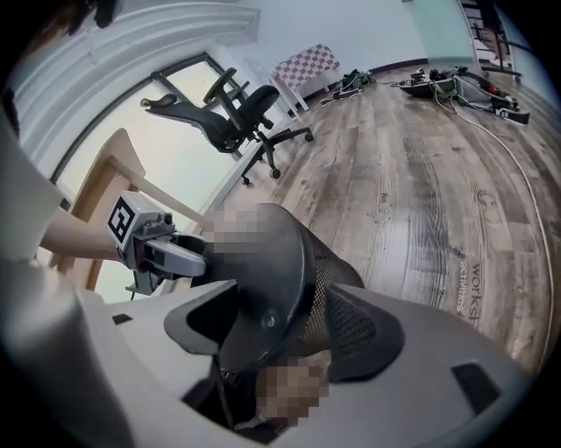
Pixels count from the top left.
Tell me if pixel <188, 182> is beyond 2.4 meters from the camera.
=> No
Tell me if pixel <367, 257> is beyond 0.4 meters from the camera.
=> No
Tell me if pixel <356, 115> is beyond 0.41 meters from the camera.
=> Yes
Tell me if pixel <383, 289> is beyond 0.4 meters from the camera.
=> No
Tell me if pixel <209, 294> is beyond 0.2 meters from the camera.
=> No
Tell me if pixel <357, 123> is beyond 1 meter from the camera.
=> No
